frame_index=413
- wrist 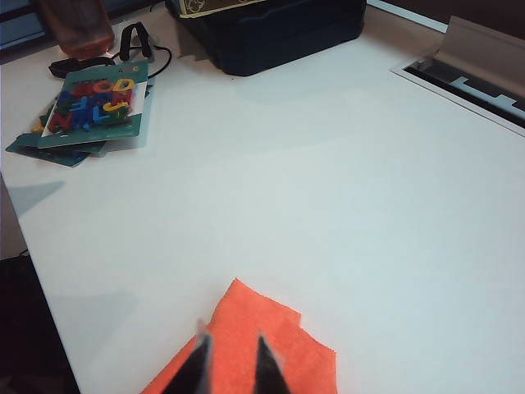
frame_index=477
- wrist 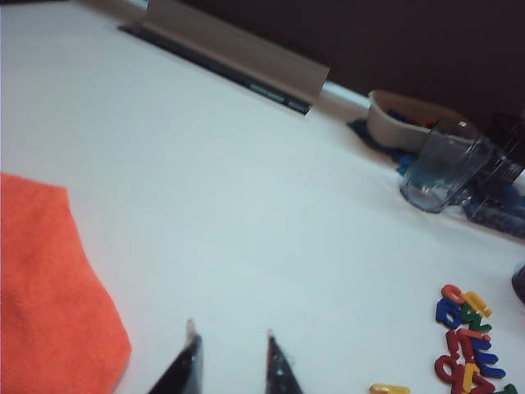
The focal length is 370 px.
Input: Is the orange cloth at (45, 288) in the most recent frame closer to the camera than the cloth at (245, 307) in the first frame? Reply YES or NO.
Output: YES
